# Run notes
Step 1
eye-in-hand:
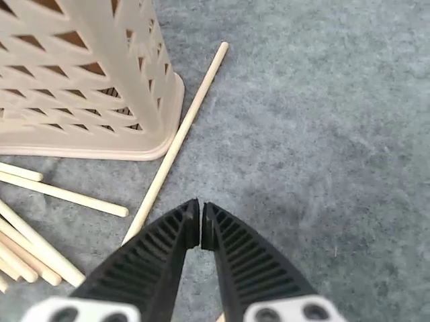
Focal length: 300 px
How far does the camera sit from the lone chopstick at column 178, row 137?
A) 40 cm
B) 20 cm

B

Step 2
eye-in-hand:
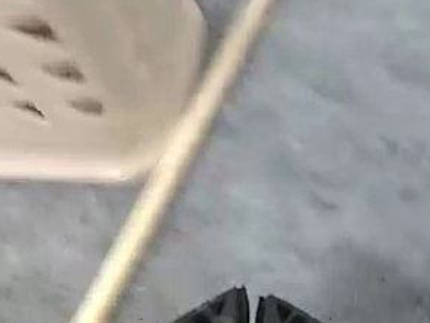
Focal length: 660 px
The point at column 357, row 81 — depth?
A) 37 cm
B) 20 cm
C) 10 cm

B

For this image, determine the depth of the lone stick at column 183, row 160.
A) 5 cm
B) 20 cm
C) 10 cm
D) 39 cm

B

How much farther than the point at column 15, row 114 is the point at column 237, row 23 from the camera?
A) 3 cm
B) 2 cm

A

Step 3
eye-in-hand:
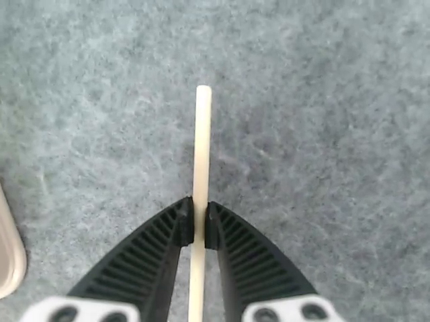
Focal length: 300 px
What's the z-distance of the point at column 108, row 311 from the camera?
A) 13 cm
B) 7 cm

B

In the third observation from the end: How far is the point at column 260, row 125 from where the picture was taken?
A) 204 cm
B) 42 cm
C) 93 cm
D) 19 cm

D

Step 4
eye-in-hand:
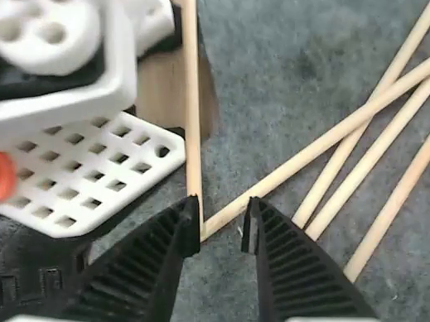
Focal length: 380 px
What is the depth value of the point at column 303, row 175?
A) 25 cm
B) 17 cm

B

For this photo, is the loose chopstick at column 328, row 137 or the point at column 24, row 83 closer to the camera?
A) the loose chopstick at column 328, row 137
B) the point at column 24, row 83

B

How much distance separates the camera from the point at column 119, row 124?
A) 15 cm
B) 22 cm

A

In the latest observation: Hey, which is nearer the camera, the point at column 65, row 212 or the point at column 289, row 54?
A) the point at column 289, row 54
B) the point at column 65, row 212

B

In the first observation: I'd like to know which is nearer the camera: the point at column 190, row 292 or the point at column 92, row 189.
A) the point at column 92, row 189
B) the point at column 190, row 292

B

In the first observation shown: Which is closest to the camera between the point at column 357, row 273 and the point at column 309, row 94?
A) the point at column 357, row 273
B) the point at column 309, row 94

A

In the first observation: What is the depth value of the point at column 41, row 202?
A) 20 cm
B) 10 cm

A

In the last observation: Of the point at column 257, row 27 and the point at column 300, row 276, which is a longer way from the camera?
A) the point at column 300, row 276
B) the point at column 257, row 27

B

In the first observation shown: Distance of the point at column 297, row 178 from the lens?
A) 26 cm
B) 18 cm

B

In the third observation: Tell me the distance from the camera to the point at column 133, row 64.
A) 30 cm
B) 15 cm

B

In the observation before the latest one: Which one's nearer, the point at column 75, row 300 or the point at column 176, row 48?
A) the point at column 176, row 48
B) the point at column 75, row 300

B

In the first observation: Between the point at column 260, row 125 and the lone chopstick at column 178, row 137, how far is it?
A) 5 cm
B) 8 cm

A

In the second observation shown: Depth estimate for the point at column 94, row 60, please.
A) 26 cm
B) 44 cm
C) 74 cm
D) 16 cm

D

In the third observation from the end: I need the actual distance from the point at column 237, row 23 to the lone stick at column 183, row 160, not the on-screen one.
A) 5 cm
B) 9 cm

A

